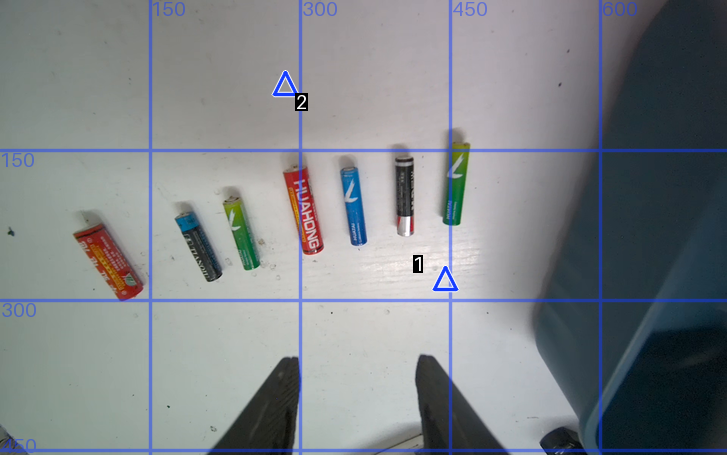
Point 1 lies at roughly 172 mm from the camera.
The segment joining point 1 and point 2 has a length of 145 mm.
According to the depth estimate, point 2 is 130 mm from the camera.
